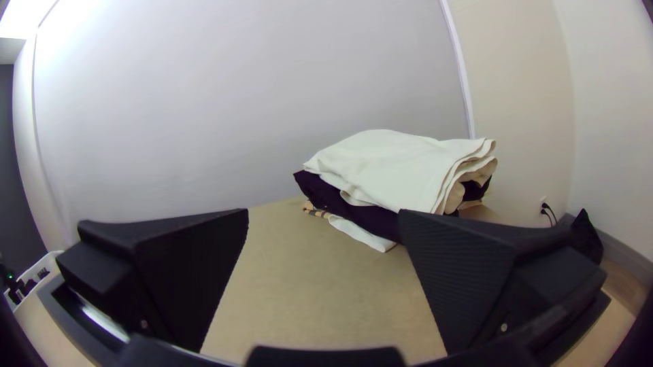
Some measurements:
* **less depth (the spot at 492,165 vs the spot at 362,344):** the spot at 362,344
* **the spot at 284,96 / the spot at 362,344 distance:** 0.571m
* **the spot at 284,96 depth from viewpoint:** 0.602m
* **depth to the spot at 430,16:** 0.593m
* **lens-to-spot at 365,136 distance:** 0.463m
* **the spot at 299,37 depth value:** 0.571m
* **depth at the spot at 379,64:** 0.611m
